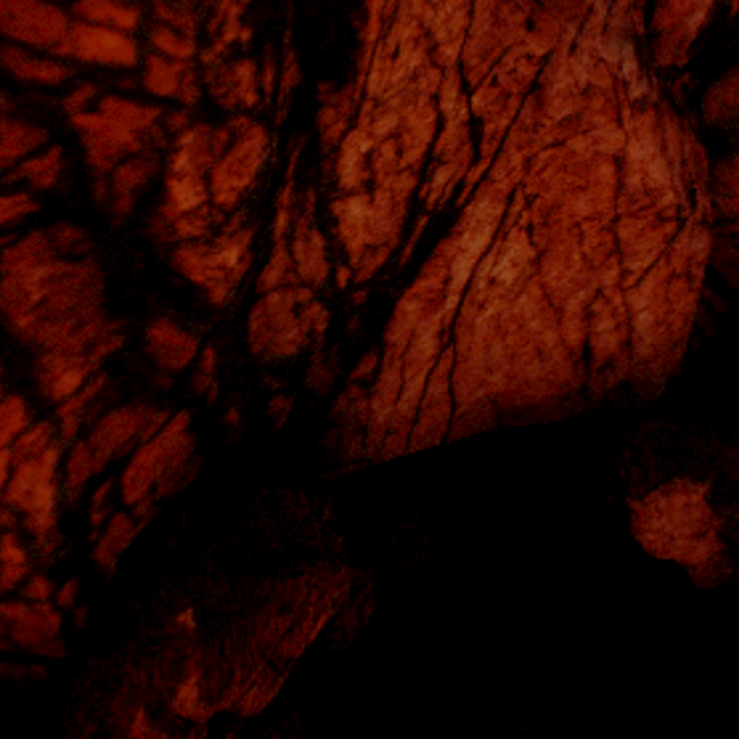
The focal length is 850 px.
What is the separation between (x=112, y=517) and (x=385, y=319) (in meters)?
4.61

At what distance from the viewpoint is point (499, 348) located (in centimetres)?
1413

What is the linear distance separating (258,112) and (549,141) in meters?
6.04

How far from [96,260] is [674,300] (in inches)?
452

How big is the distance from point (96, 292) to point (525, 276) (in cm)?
753

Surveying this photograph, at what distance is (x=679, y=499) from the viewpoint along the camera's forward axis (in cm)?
1332

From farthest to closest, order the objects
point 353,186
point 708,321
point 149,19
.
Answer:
1. point 708,321
2. point 353,186
3. point 149,19

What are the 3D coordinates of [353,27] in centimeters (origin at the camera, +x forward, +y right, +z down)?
(801, -16, -339)

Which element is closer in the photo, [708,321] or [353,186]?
[353,186]

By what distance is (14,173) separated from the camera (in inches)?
259

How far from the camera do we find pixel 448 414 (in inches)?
566

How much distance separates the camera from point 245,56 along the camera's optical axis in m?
6.99

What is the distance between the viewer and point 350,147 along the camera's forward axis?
9310 millimetres

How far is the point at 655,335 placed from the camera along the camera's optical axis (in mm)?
15879

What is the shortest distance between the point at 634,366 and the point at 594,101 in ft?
19.0

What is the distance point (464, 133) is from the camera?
10.9 metres

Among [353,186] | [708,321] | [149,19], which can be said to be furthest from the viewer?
[708,321]

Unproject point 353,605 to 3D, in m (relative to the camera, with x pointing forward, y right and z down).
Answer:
(12.02, -0.13, 2.97)

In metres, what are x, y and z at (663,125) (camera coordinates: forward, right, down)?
(13.67, 5.08, -4.16)

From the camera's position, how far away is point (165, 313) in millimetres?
8432

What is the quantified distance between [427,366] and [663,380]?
6152 millimetres

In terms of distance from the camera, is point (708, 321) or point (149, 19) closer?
point (149, 19)
